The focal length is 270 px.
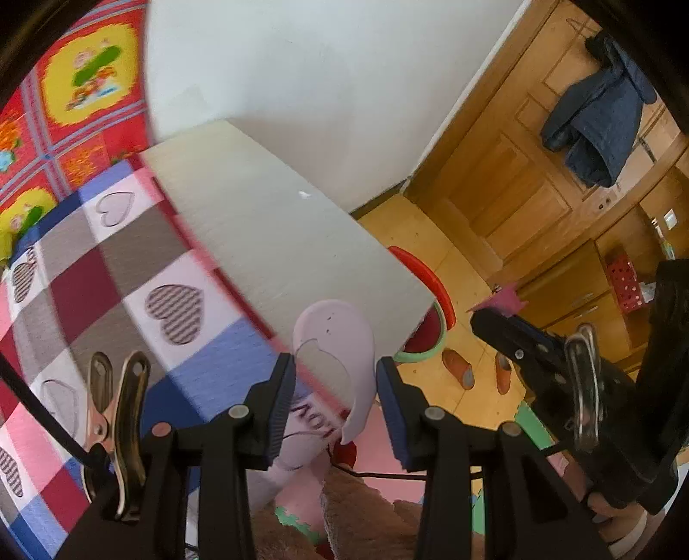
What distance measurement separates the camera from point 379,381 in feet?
0.391

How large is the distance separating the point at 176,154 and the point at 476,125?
1.422m

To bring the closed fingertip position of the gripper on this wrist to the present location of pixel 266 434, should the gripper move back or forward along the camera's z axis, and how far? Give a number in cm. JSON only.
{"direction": "back", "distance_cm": 5.4}

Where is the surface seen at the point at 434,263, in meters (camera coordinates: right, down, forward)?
(0.559, -0.161, 1.420)

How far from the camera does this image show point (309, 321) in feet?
0.434

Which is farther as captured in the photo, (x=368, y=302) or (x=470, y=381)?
(x=470, y=381)

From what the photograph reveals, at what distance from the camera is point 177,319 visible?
0.189 meters

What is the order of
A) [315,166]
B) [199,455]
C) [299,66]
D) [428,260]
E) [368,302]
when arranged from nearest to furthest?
[199,455] → [368,302] → [299,66] → [315,166] → [428,260]

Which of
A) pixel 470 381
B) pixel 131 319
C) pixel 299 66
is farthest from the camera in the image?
pixel 470 381

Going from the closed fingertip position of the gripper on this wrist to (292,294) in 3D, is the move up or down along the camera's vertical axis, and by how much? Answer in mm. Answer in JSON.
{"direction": "up", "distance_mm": 33}

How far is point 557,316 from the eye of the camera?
3.401 feet

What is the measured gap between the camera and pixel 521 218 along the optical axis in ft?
3.744

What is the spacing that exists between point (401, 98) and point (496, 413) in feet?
5.001

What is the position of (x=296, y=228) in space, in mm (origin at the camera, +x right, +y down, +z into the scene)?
(-40, -66, 266)

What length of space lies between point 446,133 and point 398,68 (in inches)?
34.35

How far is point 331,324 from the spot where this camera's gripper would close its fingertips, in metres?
0.019

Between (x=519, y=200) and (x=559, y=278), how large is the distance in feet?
1.633

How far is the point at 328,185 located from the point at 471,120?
96.5 cm

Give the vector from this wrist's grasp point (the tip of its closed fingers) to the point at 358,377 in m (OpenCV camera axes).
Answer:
(0.012, 0.009, 0.000)

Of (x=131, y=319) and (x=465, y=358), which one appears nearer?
(x=131, y=319)

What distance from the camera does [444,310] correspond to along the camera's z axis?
680 mm

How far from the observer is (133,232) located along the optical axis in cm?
20.6

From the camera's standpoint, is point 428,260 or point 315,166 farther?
point 428,260

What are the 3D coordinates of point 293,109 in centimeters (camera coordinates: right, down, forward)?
(-8.2, -35.8, 42.5)

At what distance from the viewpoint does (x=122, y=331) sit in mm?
167

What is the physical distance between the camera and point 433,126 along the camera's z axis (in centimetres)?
110.8

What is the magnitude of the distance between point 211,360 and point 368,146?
0.853 metres
